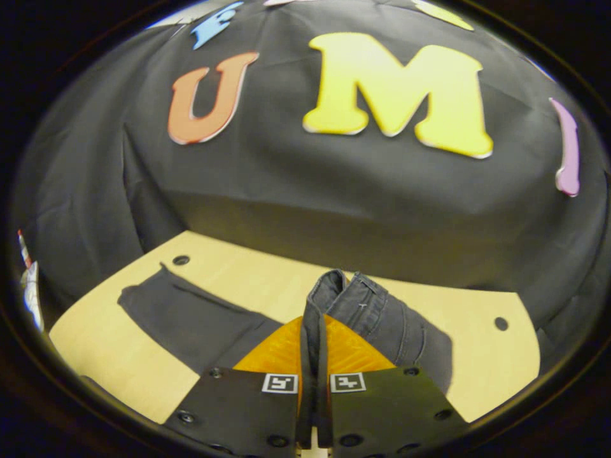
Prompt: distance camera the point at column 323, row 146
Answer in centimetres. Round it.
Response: 35 cm

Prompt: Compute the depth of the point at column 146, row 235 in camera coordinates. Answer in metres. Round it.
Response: 0.61 m

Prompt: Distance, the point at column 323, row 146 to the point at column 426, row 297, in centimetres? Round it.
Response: 44 cm

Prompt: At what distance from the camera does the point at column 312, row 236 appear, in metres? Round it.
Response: 0.46 m

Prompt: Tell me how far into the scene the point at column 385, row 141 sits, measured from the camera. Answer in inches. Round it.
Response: 12 in

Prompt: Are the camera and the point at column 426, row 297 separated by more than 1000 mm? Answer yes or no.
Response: No

